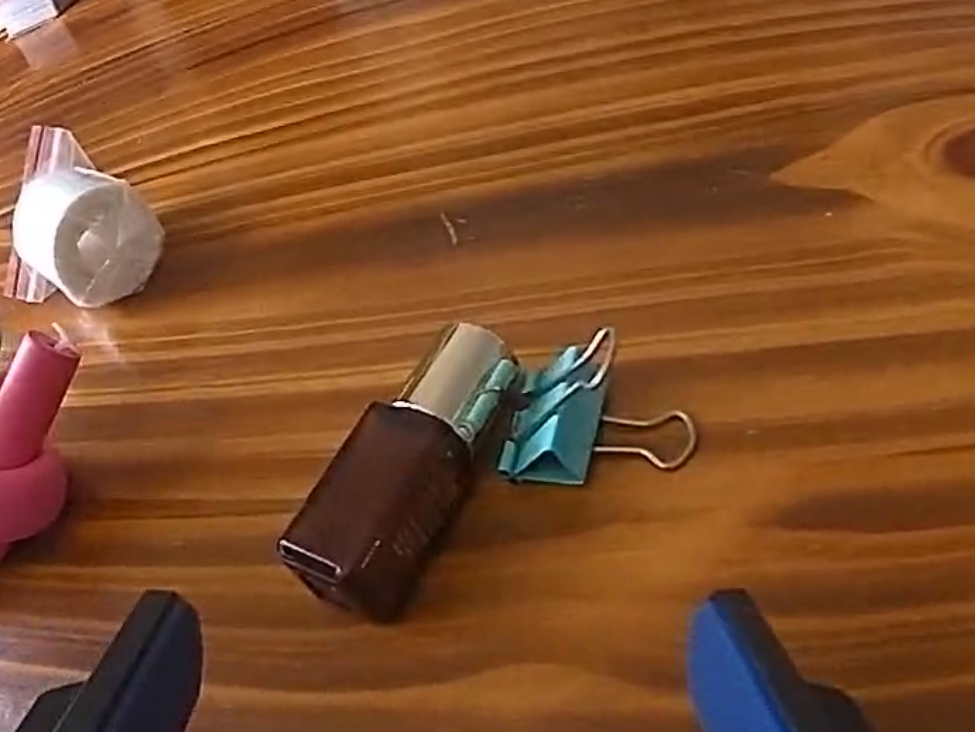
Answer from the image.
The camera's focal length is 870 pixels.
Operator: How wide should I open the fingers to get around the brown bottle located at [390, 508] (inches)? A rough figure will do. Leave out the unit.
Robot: 1
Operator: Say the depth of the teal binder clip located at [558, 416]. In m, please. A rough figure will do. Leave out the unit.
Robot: 0.16
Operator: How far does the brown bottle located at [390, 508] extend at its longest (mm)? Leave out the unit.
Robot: 62
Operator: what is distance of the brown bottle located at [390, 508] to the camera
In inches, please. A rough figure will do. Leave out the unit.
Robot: 6
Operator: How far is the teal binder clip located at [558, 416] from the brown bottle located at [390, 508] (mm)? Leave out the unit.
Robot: 35
